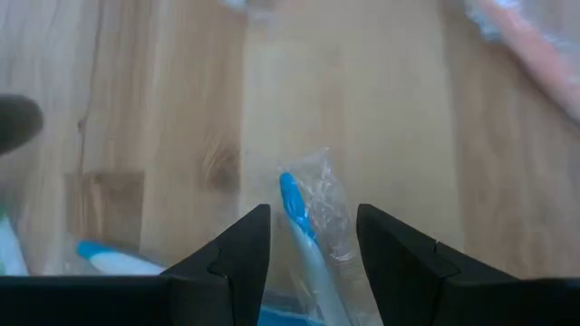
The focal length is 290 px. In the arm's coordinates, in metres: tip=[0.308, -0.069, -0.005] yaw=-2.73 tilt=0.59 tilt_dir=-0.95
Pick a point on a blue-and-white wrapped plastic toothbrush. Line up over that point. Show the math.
Blue-and-white wrapped plastic toothbrush: pixel (302, 225)
Where the gripper would land: (320, 218)
Gap right in the picture ≈ -0.007 m
Gap up in the picture ≈ -0.003 m
Picture right, in the arm's axes = (cos(yaw), sin(yaw)) = (cos(-2.73), sin(-2.73)) = (-0.916, -0.400)
Picture up, in the arm's axes = (-sin(yaw), cos(yaw)) = (0.400, -0.916)
Move = gap right · picture right + gap up · picture up = -0.007 · (-0.916, -0.400) + (-0.003) · (0.400, -0.916) = (0.005, 0.006) m
Goal = tip + move = (0.308, -0.069) + (0.005, 0.006) = (0.313, -0.063) m
Distance to move = √(0.005² + 0.006²) = 0.008 m
Lined up before the move (within 0.02 m)? 0.008 < 0.02, so yes
